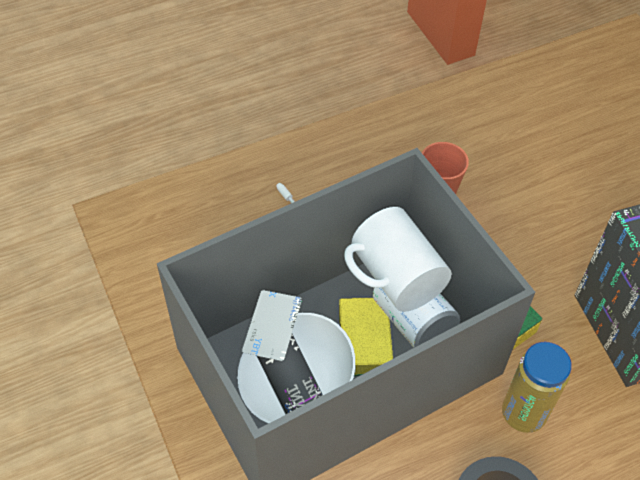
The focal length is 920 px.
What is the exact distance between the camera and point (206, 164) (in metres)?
1.493

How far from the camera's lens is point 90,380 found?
2079 mm

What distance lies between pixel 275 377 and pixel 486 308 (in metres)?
0.303

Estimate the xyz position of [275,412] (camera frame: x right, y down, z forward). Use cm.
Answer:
(-5.9, 23.1, 122.8)

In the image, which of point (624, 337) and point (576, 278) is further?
point (576, 278)

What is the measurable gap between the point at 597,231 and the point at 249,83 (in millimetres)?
1409

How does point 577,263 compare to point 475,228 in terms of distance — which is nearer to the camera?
point 475,228

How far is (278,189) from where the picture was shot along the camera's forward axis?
1.456 metres

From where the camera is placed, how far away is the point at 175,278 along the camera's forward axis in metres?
1.152

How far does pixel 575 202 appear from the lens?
57.46 inches

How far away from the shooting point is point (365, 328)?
4.192ft

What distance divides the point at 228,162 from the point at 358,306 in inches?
14.15

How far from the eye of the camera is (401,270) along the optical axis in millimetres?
1144

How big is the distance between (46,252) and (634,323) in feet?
5.012

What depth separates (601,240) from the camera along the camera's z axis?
1.238 meters

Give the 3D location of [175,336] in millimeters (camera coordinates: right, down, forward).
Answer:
(-198, 132, 1259)
